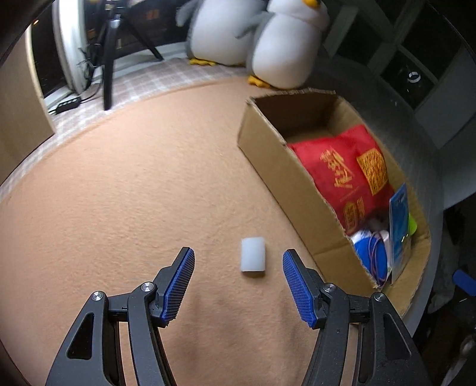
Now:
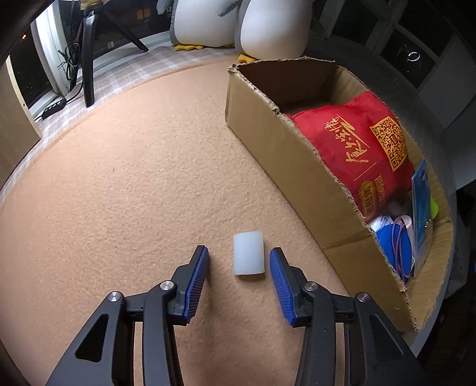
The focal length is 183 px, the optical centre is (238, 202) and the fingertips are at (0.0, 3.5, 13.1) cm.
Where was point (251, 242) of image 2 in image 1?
[255, 246]
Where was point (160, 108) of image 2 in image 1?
[178, 123]
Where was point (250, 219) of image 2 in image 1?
[254, 227]
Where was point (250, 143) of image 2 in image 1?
[257, 164]
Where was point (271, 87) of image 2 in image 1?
[279, 116]
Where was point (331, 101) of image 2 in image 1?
[329, 128]
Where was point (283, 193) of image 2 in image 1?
[282, 208]
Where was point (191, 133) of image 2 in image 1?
[206, 150]
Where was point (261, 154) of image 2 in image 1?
[266, 175]
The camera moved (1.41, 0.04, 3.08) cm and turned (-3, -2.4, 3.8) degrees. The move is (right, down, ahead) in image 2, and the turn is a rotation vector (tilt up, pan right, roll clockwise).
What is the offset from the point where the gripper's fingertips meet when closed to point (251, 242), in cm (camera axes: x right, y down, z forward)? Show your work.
In image 1: (255, 246)
Lens distortion: small
Corrected for the turn = (255, 246) rotated by (3, 2.4, -3.8) degrees = (265, 235)
Disparity in x = 265 - 251 = 14 px
Pixels from centre = 265 - 238 = 27 px
Depth = (focal length × move right - pixels from centre × move ahead) / disparity = (183 × 1.41 - 27 × 3.08) / 14 = (258.03 - 83.16) / 14 = 174.87 / 14 = 12.5 cm
Right of the camera = (x - centre x) × depth / focal length = (251 - 238) × 12.5 / 183 = 0.9 cm
Down from the camera = (y - centre y) × depth / focal length = (242 - 202) × 12.5 / 183 = 2.7 cm
Offset = (right, down, depth) - fingertips = (0.9, 2.7, 12.5) - (0.0, 3.5, 13.1) = (0.9, -0.8, -0.6) cm
Between the fingers? yes
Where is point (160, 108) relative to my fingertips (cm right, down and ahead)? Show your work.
In image 1: (178, 123)
Lens distortion: too large to triangulate
Depth by eye ≈ 17.5 cm
Right of the camera ≈ -8.9 cm
Down from the camera ≈ -10.6 cm
Offset = (right, down, depth) - fingertips = (-8.9, -10.6, 17.5) - (0.0, 3.5, 13.1) = (-8.9, -14.1, 4.4) cm
Between the fingers? no
